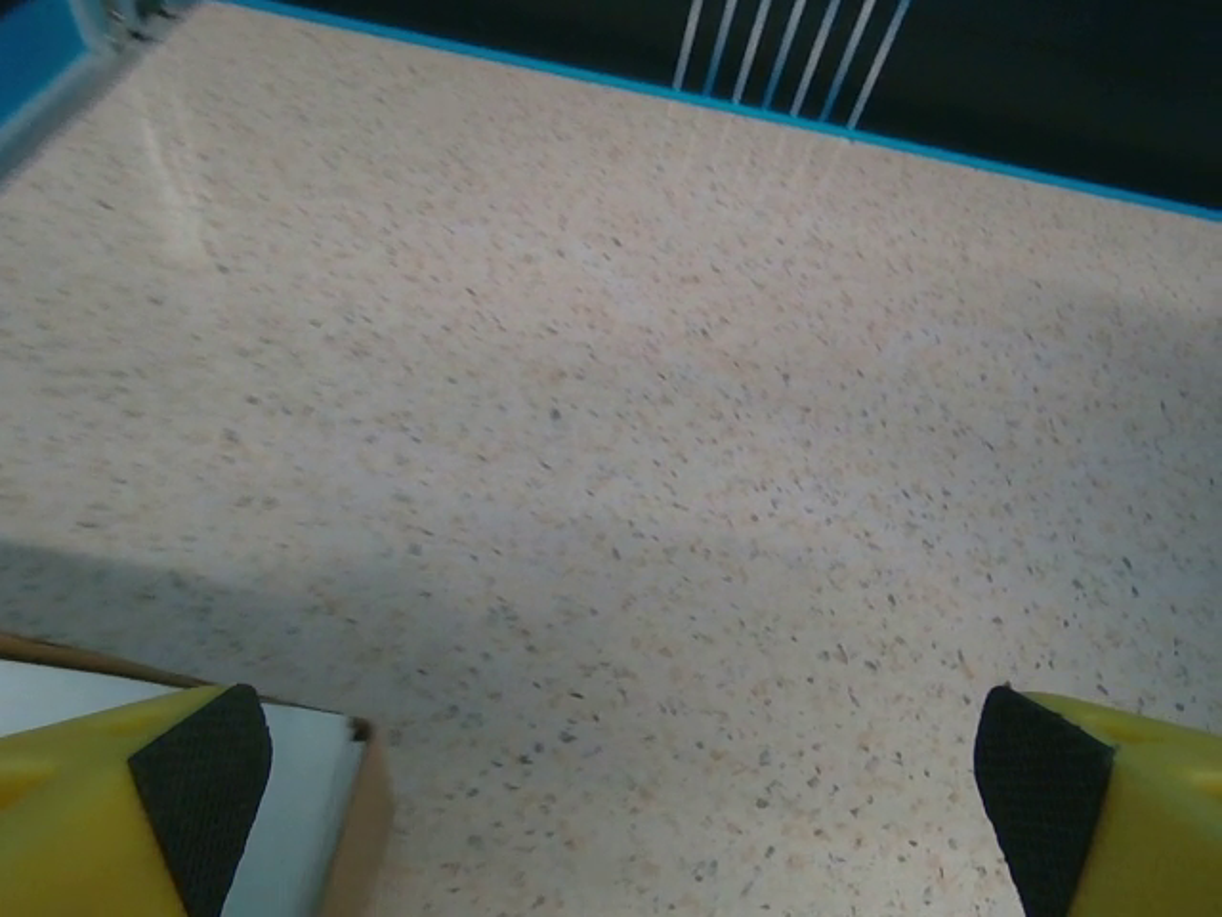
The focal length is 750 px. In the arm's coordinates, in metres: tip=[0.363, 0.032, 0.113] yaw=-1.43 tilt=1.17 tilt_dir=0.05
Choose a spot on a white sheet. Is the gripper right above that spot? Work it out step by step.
White sheet: pixel (287, 822)
Spot straight below the gripper: (535, 883)
Offset right in the image: about -0.046 m
Offset up in the image: about -0.003 m
Image right, in the arm's axes = (cos(yaw), sin(yaw)) = (cos(-1.43), sin(-1.43)) = (0.140, -0.990)
Image up, in the arm's axes = (-sin(yaw), cos(yaw)) = (0.990, 0.140)
Move = offset right * image right + offset up * image up = -0.046 * (0.140, -0.990) + (-0.003) * (0.990, 0.140) = (-0.009, 0.045) m
Goal = tip + move = (0.363, 0.032) + (-0.009, 0.045) = (0.354, 0.077) m
Length of the move = sqrt((-0.009)^2 + 0.045^2) = 0.046 m
Lined up (within 0.02 m)? 0.046 >= 0.02, so no
